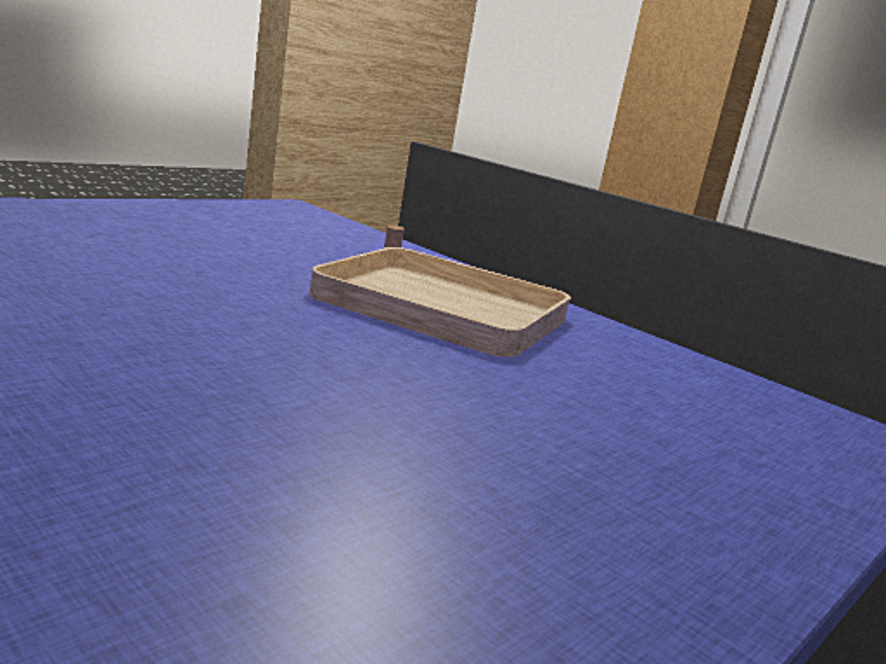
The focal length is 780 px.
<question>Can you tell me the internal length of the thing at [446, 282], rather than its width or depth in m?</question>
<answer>0.27</answer>
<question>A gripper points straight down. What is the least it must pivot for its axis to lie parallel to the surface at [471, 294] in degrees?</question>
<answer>88</answer>
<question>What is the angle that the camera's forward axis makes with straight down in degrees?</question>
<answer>72</answer>
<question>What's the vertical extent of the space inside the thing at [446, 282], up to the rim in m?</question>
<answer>0.03</answer>
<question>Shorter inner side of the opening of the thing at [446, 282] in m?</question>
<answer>0.23</answer>
